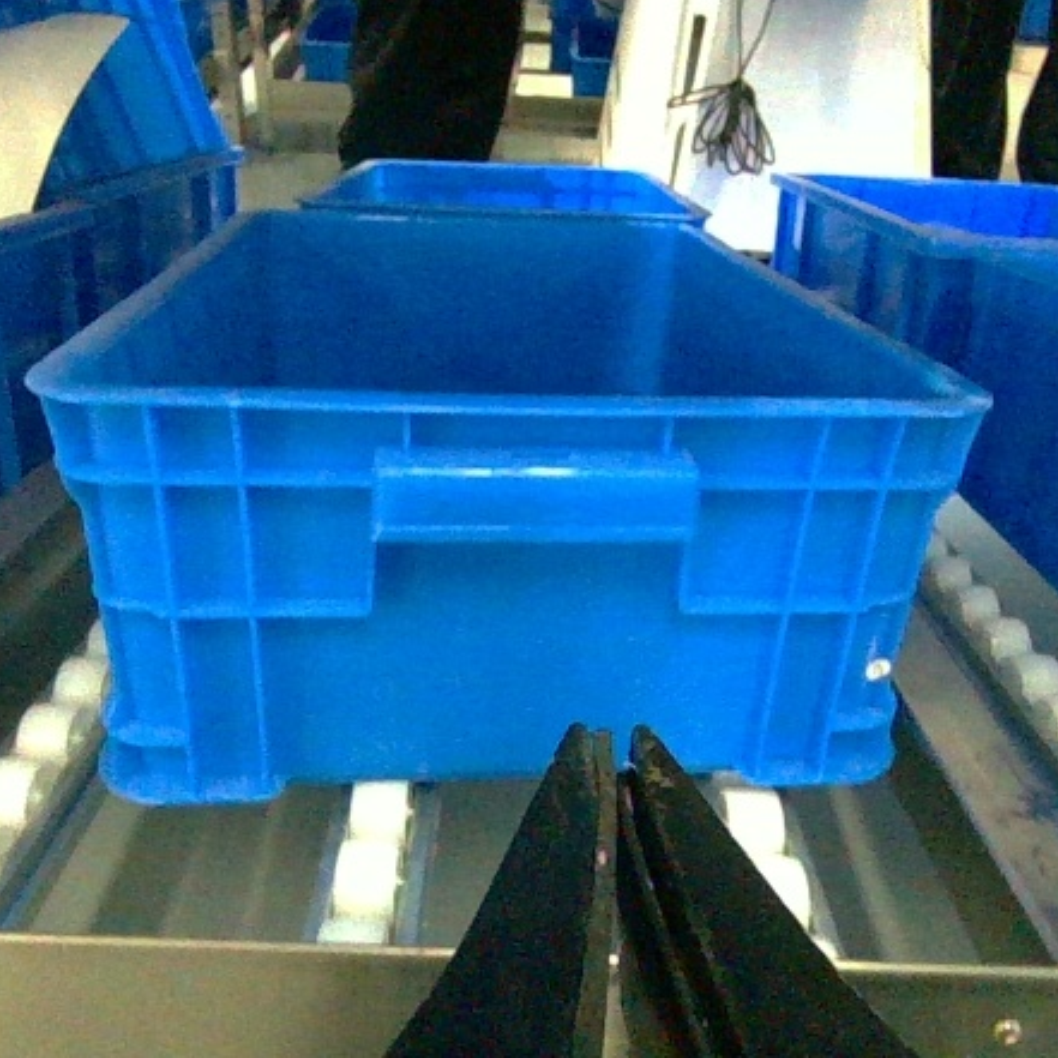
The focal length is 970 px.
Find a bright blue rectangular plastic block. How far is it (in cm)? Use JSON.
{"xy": [440, 493], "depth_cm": 30.1}
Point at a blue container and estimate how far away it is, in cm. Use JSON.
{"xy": [507, 183], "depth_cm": 113.0}
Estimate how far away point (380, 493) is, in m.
0.300
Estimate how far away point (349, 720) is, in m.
0.359
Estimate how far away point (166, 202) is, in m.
0.882
